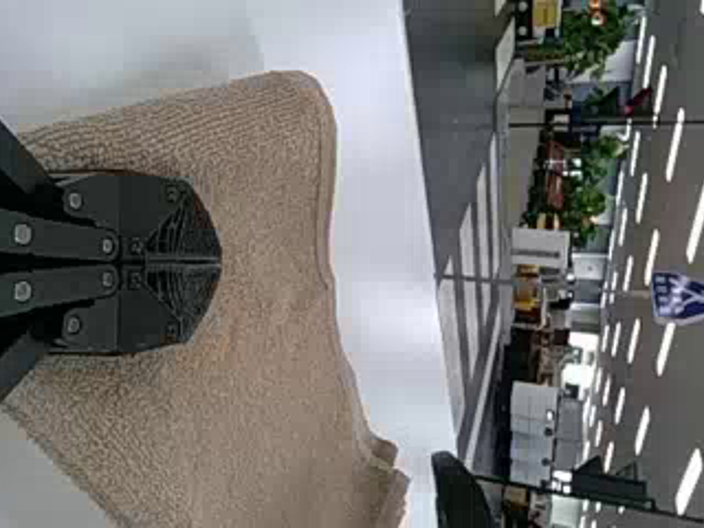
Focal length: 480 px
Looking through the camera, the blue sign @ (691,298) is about 114 in away.
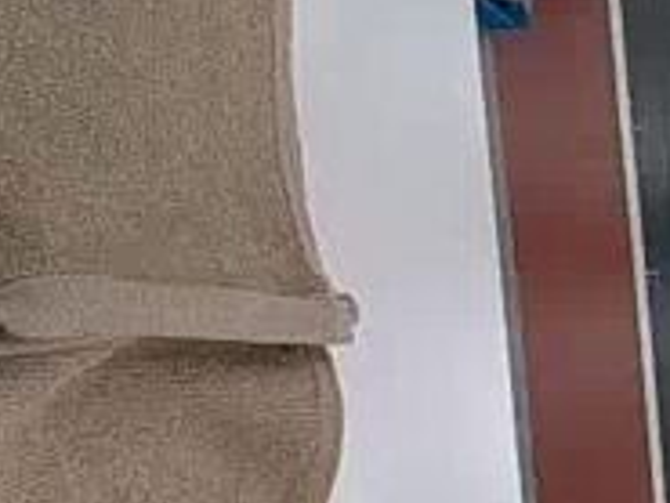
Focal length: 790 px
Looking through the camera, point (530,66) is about 94 in away.
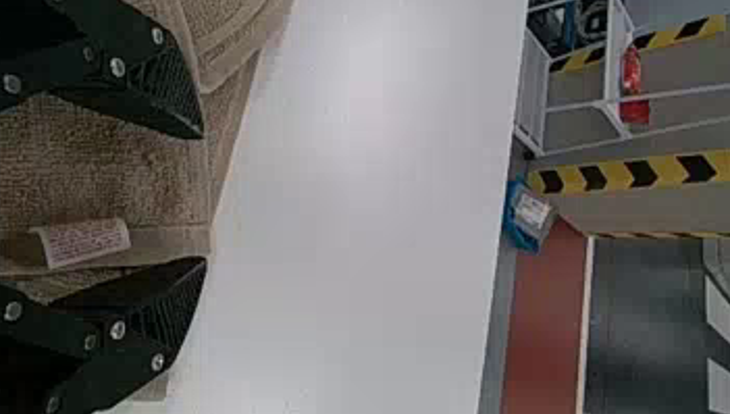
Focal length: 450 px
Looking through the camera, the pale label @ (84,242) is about 7 in away.
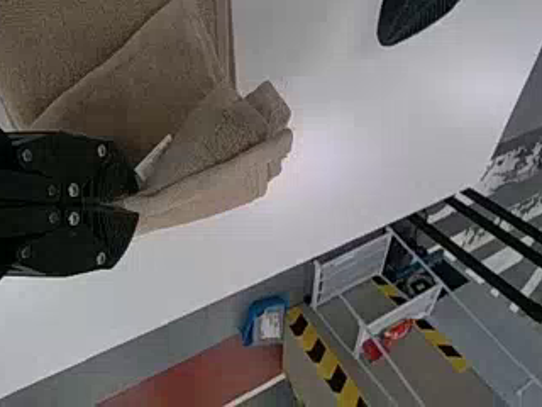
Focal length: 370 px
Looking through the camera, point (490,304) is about 92 in away.
